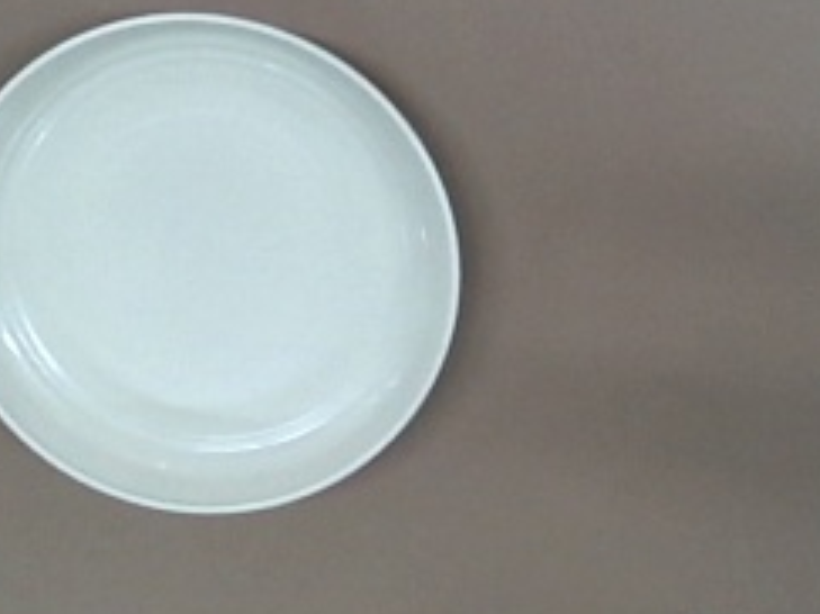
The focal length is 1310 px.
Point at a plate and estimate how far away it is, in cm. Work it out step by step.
Pixel: (197, 231)
Edges: (197, 15), (197, 511)
Size in the image = 511 - 15 = 496 px
Actual size ≈ 20.0 cm
Depth = focal length * actual size / size in the image = 1310 * 20.0 / 496 = 52.8 cm
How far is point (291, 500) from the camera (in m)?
0.541
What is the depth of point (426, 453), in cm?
53.4
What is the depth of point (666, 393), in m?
0.524
